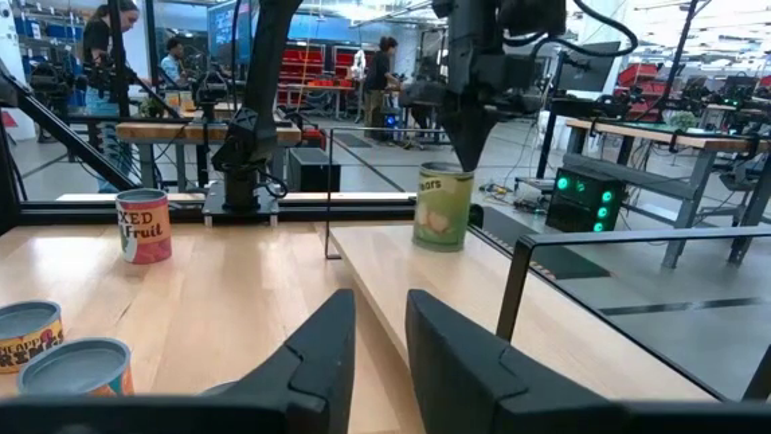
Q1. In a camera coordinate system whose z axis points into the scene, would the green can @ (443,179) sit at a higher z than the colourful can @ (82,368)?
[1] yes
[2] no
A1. 1

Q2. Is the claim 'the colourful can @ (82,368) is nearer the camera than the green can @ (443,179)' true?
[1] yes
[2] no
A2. 1

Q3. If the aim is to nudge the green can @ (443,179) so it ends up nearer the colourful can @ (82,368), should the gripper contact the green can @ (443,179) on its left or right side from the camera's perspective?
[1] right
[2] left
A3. 1

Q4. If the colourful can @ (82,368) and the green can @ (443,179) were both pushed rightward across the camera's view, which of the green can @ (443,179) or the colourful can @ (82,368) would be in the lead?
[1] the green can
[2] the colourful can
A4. 1

